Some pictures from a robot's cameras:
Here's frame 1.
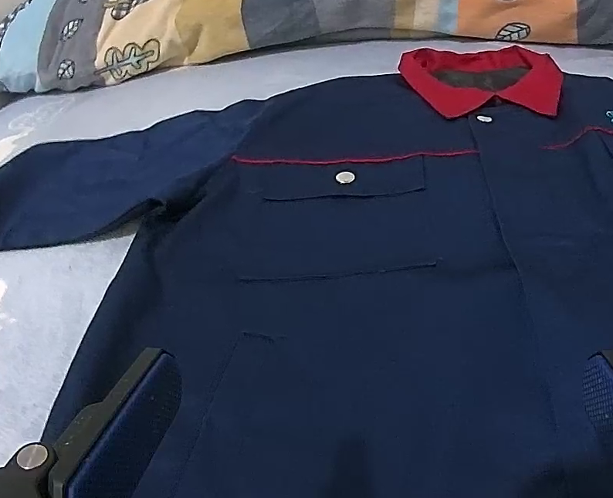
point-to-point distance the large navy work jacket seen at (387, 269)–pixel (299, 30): 49.3 cm.
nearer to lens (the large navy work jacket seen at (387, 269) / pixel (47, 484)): Pixel (47, 484).
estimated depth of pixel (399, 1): 58.2 cm.
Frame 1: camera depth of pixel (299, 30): 64.0 cm.
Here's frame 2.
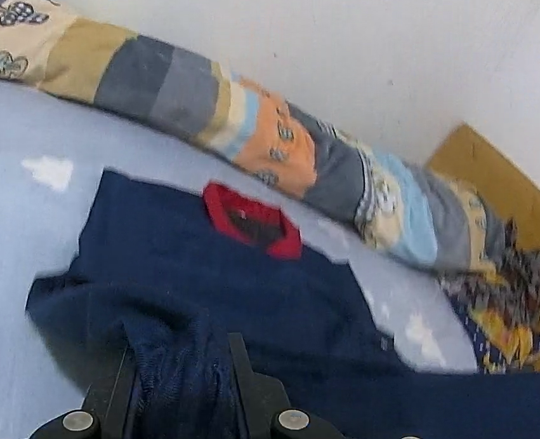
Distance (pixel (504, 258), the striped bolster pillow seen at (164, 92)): 98.0 cm.
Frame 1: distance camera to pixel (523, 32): 55.8 cm.
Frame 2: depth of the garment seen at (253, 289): 49.5 cm.
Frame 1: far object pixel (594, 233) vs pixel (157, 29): Pixel (157, 29).
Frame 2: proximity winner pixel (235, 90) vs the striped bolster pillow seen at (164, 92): The striped bolster pillow seen at (164, 92).
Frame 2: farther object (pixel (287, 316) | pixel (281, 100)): Pixel (281, 100).
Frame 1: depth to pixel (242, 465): 19.7 cm.
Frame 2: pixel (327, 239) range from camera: 82.7 cm.
